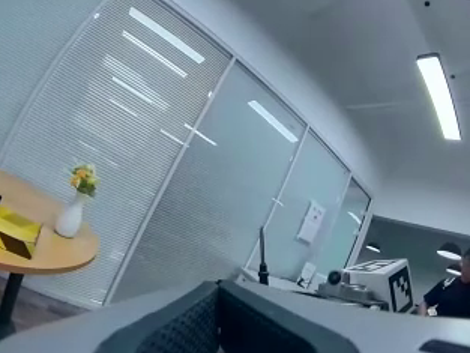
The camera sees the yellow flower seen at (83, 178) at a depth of 83.0cm.
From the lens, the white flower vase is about 83.4cm away.
